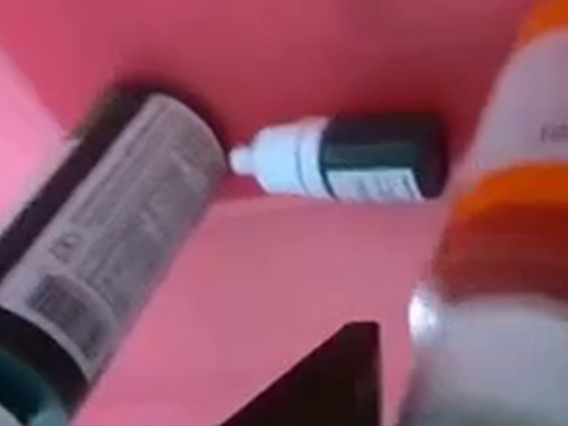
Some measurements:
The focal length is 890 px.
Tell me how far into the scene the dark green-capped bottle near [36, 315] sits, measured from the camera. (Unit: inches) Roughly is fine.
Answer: approx. 7 inches
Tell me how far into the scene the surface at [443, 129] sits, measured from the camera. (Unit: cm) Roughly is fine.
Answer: approx. 18 centimeters
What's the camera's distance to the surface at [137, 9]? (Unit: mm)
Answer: approx. 199 millimeters
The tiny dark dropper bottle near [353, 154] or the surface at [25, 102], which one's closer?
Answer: the tiny dark dropper bottle near [353, 154]
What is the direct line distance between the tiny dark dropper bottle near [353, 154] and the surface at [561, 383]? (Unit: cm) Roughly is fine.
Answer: approx. 10 centimeters
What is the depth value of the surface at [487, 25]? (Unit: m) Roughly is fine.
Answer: approx. 0.17 meters
